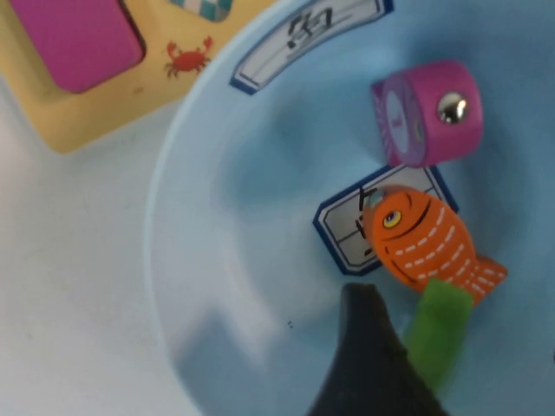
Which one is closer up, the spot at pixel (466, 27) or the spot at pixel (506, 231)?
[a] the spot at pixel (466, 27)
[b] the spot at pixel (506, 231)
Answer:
a
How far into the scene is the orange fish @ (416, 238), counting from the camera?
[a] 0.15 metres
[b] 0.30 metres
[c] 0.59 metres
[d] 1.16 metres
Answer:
a
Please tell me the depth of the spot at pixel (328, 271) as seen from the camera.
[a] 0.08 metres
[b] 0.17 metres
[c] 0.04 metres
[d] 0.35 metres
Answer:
b
